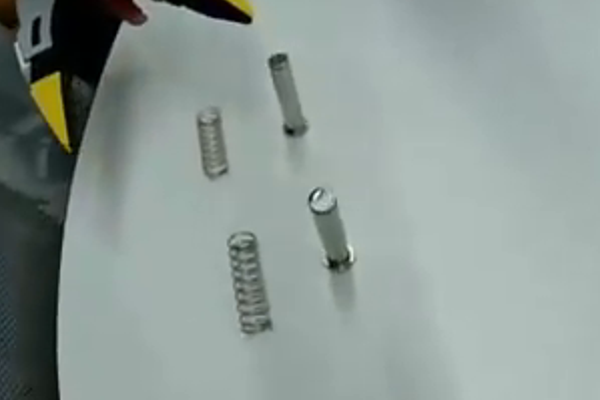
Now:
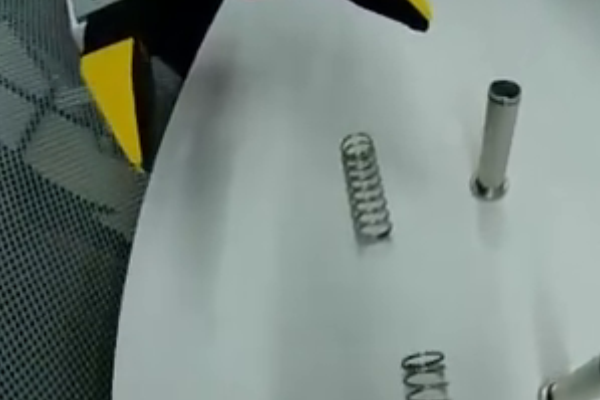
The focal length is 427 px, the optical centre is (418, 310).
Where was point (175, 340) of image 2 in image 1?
[96, 265]
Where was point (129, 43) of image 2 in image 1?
[57, 74]
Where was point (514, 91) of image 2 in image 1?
[284, 59]
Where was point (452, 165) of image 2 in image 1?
[274, 118]
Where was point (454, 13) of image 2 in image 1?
[295, 3]
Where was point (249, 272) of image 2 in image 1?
[142, 211]
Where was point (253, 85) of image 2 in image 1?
[145, 85]
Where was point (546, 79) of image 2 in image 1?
[357, 43]
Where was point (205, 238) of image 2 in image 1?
[114, 195]
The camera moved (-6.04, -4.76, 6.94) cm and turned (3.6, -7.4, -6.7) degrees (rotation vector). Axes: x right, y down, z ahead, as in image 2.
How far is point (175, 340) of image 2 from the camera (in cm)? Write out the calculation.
In image 1: (96, 265)
Lens distortion: too large to triangulate
Depth ≈ 15.9 cm
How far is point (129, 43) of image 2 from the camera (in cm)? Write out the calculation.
In image 1: (57, 74)
Lens distortion: too large to triangulate
Depth ≈ 9.3 cm
